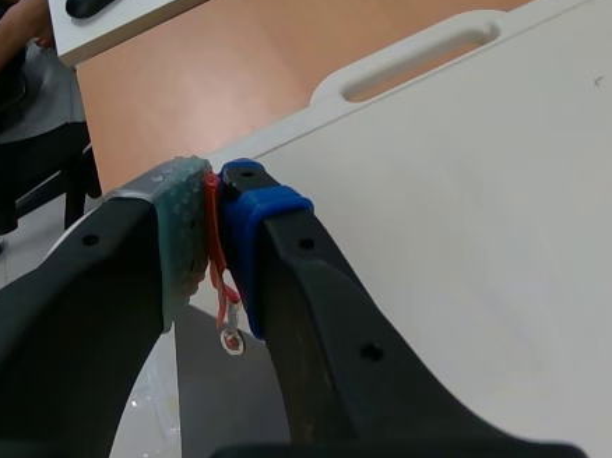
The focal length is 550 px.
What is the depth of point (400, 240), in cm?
27.4
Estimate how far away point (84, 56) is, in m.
0.81
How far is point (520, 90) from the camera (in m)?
0.30
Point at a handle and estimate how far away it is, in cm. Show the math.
Pixel: (478, 27)
Edges: (313, 105), (502, 13)
Size in pixels = sqrt((502 - 313)^2 + (105 - 13)^2) = 210 px
Real size: about 13.5 cm
Depth = focal length * real size / size in pixels = 550 * 13.5 / 210 = 35.4 cm
